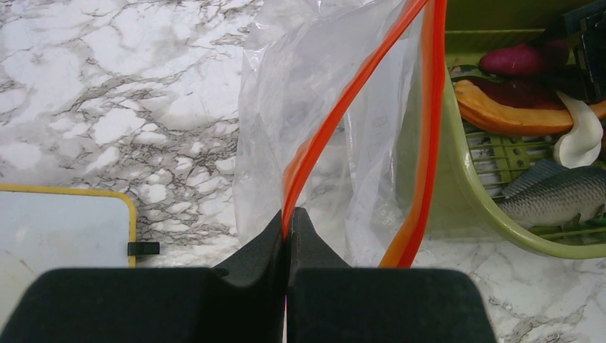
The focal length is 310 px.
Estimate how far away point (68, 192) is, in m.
0.273
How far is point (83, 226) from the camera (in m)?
0.276
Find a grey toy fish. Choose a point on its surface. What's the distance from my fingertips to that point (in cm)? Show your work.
Where the fingertips would meet: at (290, 213), depth ≈ 14.9 cm
Grey toy fish: at (556, 194), depth ≈ 33.4 cm
Forward = object depth - fingertip depth = 33.4 - 14.9 = 18.5 cm
Right of the fingertips ≈ 28.0 cm
Down from the fingertips ≈ 0.3 cm
Total distance = √(forward² + right² + down²) = √(18.5² + 28.0² + 0.3²) = 33.6 cm
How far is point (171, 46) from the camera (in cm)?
39.9
